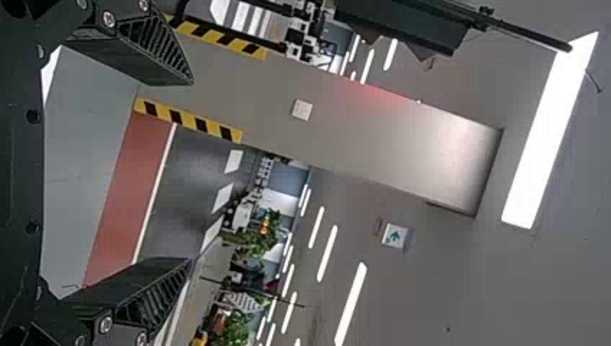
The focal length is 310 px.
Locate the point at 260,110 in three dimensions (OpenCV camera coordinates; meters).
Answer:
(-0.332, -0.441, 2.248)

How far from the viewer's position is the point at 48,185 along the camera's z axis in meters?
1.577

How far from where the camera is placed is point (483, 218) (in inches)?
90.47

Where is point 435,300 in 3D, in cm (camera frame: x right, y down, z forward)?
(107.5, 107.2, 257.0)

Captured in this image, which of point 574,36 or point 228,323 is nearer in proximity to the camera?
point 574,36

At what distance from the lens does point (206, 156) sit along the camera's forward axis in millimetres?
4385

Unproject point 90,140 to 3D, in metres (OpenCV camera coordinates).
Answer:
(-1.249, -0.179, 1.789)

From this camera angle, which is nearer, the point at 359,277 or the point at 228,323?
the point at 359,277

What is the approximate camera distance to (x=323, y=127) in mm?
2289

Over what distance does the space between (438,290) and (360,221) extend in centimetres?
245.9

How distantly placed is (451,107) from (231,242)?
593.3cm

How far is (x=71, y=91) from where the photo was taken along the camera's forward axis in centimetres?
154.5

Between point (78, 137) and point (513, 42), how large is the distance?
10.583 ft

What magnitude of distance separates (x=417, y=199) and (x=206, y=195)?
3.279m

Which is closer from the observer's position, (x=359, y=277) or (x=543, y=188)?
(x=543, y=188)

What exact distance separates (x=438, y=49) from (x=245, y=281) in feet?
24.029

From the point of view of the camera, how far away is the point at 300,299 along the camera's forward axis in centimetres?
716.8

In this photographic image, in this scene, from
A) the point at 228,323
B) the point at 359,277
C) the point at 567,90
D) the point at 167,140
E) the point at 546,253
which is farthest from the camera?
the point at 228,323

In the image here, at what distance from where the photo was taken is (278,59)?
88.63 inches

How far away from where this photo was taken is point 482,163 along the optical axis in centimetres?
238.4

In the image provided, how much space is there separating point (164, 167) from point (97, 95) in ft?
4.647

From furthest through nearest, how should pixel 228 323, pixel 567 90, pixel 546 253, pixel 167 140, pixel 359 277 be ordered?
1. pixel 228 323
2. pixel 359 277
3. pixel 167 140
4. pixel 567 90
5. pixel 546 253

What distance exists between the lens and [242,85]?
223.1 centimetres
